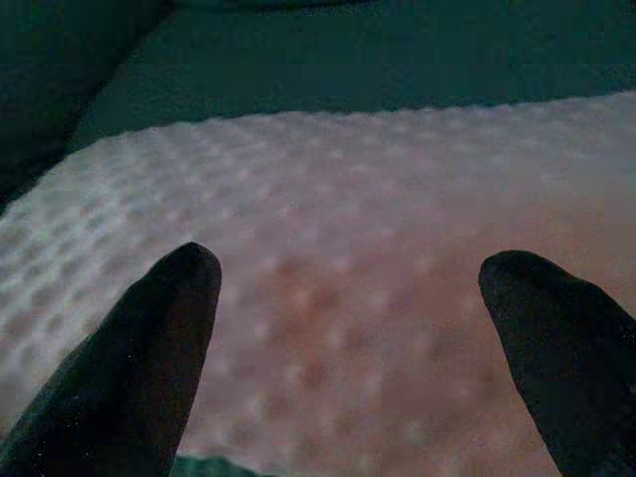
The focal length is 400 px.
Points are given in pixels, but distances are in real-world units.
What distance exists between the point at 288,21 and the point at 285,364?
1.153 ft

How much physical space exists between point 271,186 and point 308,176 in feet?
0.05

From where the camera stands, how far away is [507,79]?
0.29 meters

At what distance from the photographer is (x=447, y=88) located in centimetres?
29.4

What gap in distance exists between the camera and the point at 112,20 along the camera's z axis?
44.1cm

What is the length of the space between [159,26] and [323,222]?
1.274ft

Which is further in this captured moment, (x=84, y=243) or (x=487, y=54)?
(x=487, y=54)

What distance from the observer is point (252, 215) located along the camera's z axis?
0.16 metres

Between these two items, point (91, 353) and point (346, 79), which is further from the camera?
point (346, 79)

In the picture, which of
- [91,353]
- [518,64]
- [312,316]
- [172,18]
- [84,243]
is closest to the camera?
[91,353]

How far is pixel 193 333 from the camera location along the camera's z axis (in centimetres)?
8.3

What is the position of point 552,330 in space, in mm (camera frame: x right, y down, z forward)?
(44, 18, 77)

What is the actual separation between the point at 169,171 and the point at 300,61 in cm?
20.2

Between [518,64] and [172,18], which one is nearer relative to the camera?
[518,64]

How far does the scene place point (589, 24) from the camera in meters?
0.30

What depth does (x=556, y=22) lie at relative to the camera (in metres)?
0.31

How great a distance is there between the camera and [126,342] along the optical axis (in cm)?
6.4

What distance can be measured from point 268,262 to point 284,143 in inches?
3.01

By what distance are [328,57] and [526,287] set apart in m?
0.31

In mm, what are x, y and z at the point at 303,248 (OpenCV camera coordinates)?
(-6, 5, 142)

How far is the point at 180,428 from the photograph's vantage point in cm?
7.5

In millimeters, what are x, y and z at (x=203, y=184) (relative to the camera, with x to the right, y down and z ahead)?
(-53, -22, 180)

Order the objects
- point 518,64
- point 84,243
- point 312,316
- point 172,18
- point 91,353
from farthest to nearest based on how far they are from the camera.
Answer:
1. point 172,18
2. point 518,64
3. point 84,243
4. point 312,316
5. point 91,353
